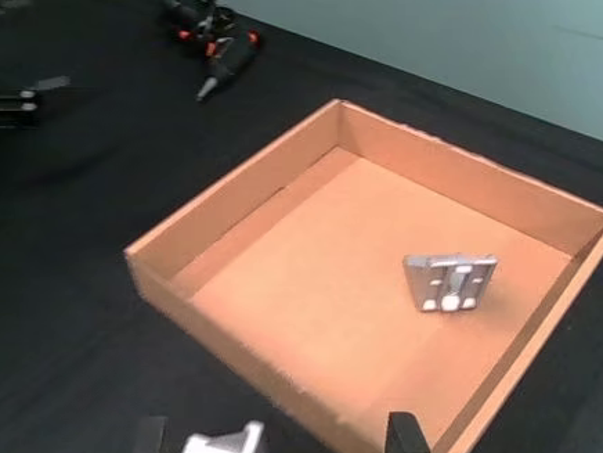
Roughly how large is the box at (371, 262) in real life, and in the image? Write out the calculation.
Actual size ~ 20.1 cm
Edge pixels: (237, 168), (524, 369)
Apparent size = sqrt((524 - 237)**2 + (369 - 168)**2) = 350 px
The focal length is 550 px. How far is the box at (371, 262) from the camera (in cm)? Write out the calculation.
Distance from the camera = focal length * actual size / apparent size = 550 * 20.1 / 350 = 31.6 cm
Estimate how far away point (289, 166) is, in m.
0.392
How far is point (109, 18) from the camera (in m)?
0.621
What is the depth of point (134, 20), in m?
0.613
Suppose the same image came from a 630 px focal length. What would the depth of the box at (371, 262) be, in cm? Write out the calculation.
Distance from the camera = focal length * actual size / apparent size = 630 * 20.1 / 350 = 36.2 cm
